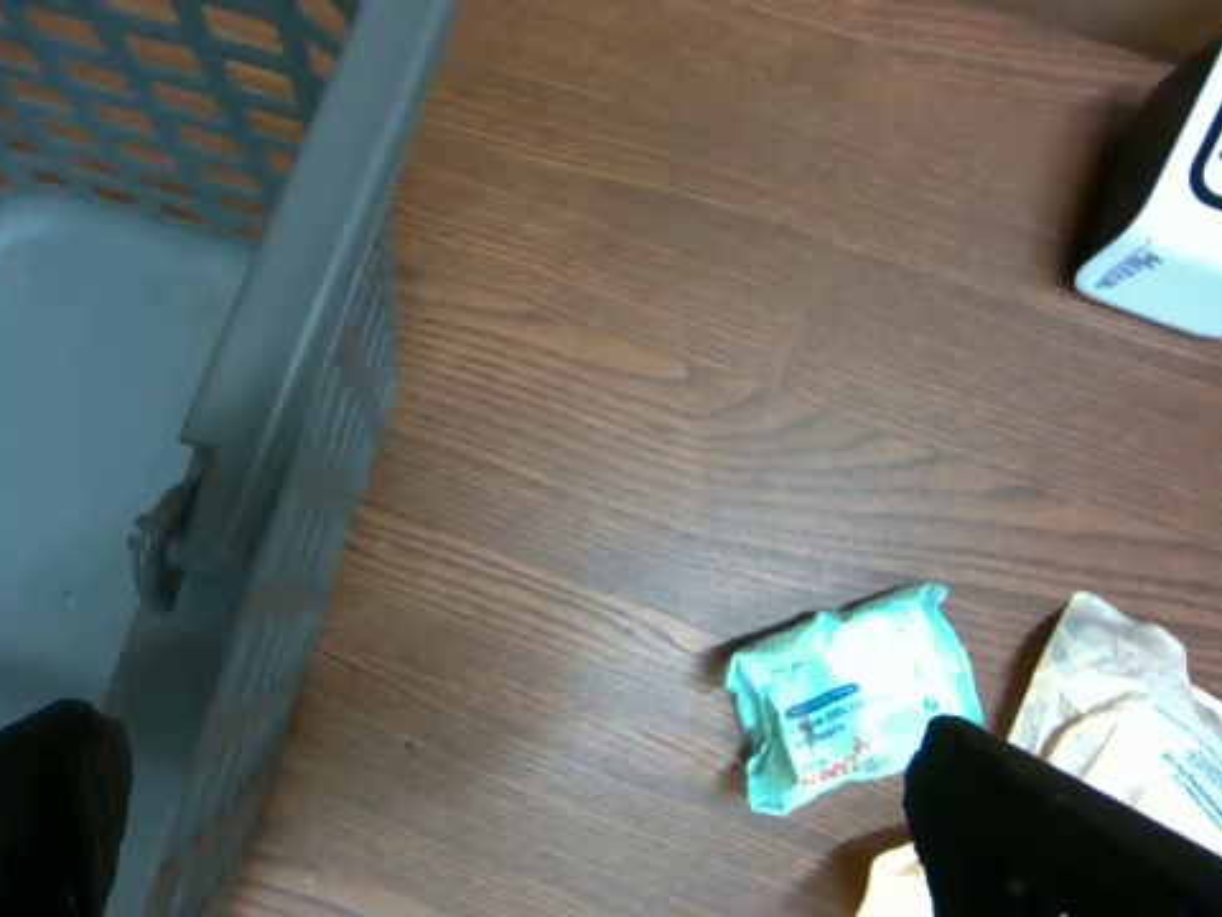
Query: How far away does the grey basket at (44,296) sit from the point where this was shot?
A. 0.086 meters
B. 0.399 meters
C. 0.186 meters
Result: B. 0.399 meters
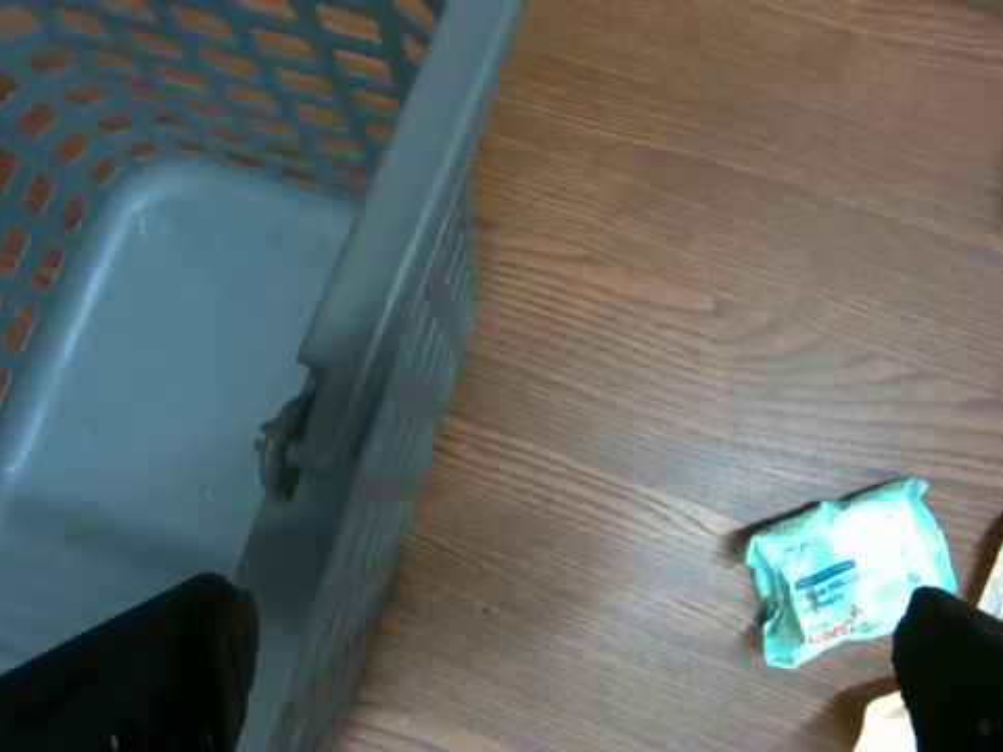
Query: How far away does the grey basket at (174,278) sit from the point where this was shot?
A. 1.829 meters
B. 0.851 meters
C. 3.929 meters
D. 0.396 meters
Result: D. 0.396 meters
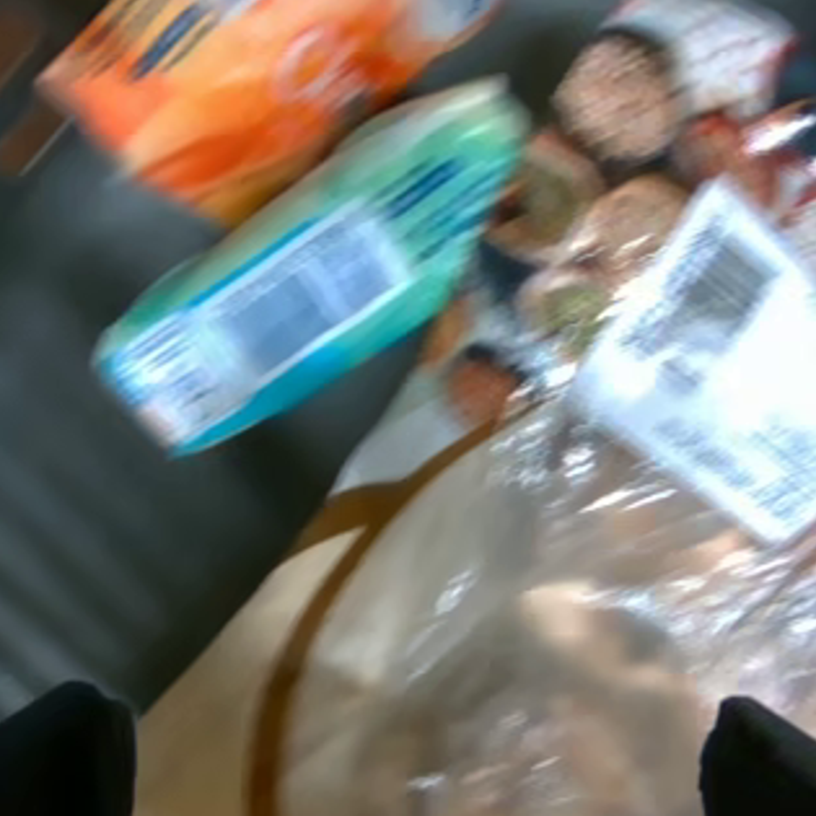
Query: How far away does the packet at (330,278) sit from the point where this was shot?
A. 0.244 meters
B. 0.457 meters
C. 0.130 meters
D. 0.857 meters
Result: C. 0.130 meters
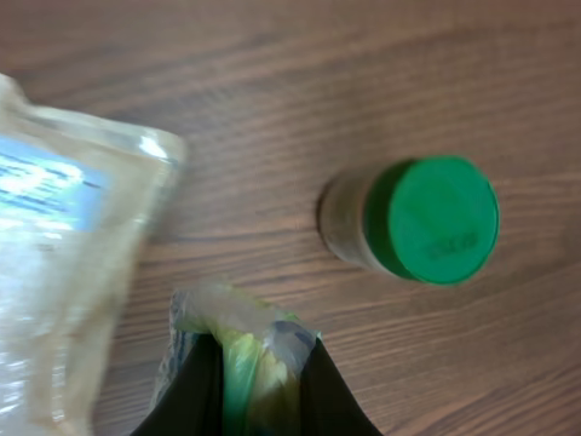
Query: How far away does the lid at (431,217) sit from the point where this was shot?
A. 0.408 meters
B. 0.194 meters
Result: B. 0.194 meters
